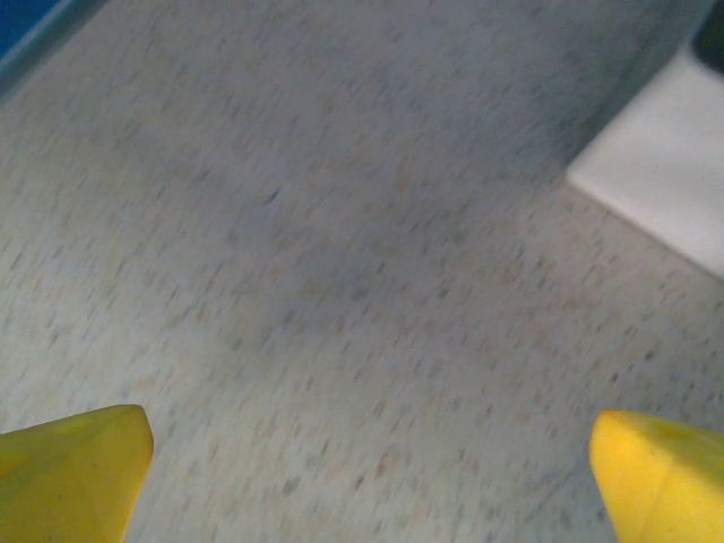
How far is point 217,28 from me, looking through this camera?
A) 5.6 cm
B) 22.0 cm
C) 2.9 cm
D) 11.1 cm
B
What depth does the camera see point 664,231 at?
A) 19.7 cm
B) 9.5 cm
A
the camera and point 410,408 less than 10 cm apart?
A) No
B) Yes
A
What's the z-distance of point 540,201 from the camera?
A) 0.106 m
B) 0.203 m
B
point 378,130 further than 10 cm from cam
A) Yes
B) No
A
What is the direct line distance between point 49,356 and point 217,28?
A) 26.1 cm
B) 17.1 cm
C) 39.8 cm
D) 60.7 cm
B
